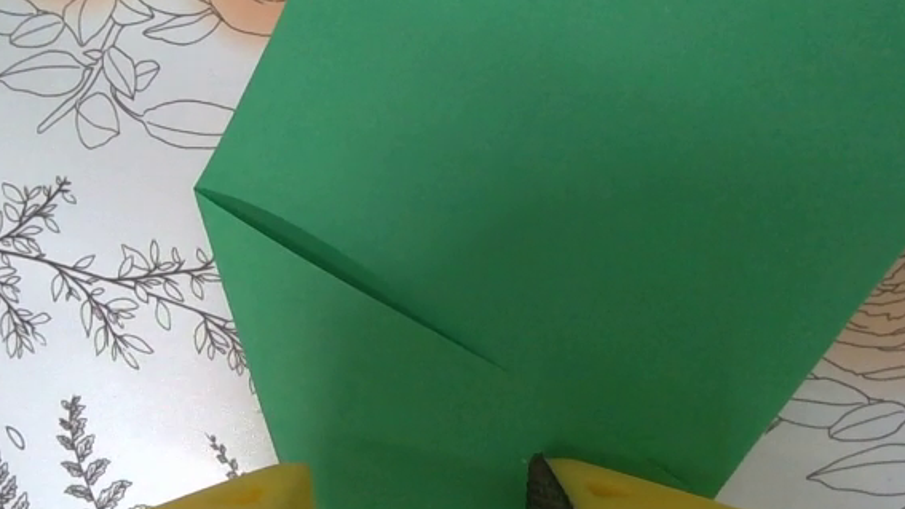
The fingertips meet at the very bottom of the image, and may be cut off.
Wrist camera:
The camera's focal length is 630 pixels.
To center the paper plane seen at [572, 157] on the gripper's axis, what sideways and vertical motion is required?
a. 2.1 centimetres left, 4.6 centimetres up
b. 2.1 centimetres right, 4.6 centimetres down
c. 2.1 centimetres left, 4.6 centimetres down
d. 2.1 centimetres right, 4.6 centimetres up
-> d.
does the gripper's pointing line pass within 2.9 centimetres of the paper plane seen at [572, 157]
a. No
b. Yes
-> a.
